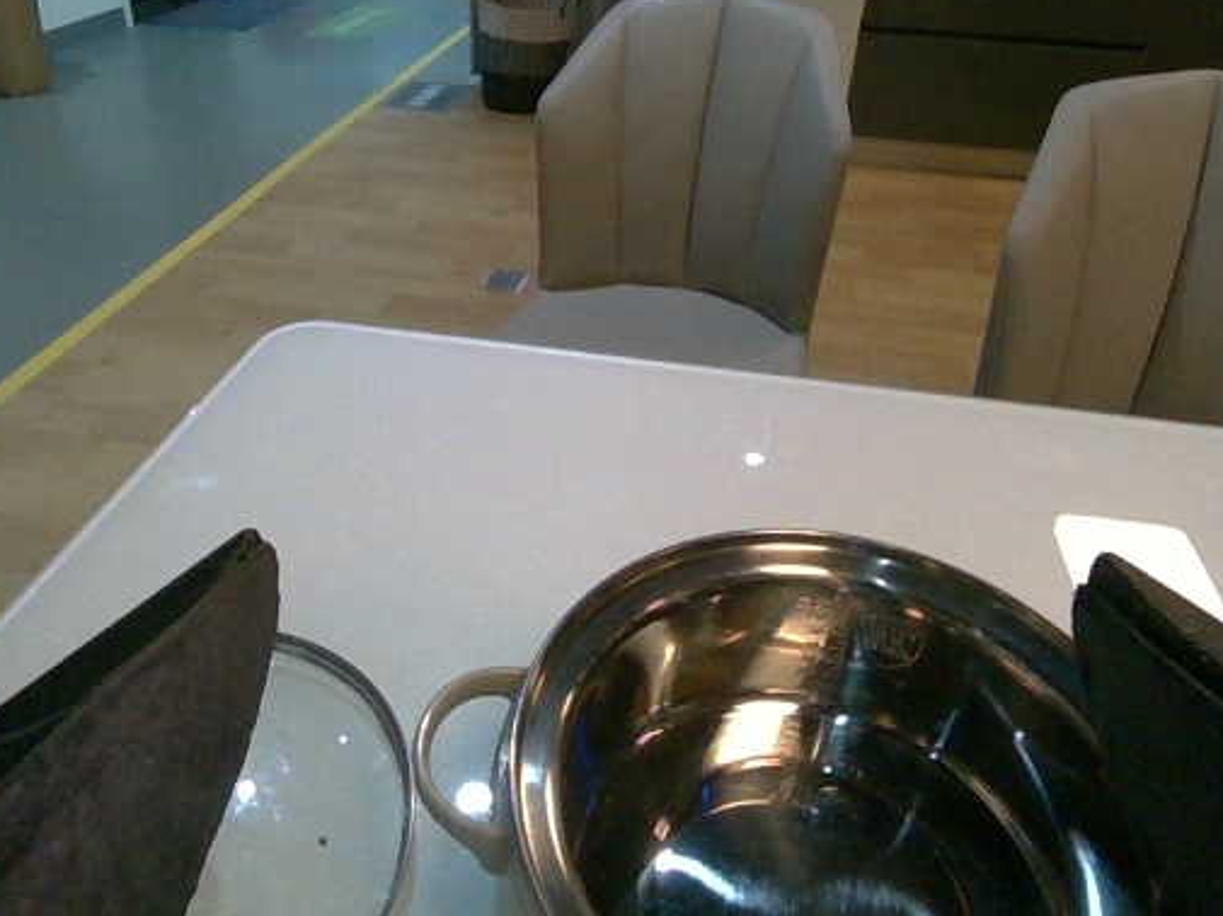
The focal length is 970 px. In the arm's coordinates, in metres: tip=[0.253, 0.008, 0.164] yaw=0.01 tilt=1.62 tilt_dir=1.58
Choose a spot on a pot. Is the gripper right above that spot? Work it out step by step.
Pot: at (776, 733)
Going straight down, the gripper lands: below the picture
Gap right in the picture ≈ 0.085 m
Gap up in the picture ≈ 0.226 m
Picture right, in the arm's axes = (cos(yaw), sin(yaw)) = (cos(0.01), sin(0.01)) = (1.000, 0.010)
Picture up, in the arm's axes = (-sin(yaw), cos(yaw)) = (-0.010, 1.000)
Move = gap right × picture right + gap up × picture up = 0.085 × (1.000, 0.010) + 0.226 × (-0.010, 1.000) = (0.083, 0.227) m
Target = tip + move = (0.253, 0.008) + (0.083, 0.227) = (0.336, 0.235) m
Distance to move = √(0.083² + 0.227²) = 0.242 m
Lined up (within 0.02 m)? 0.242 ≥ 0.02, so no
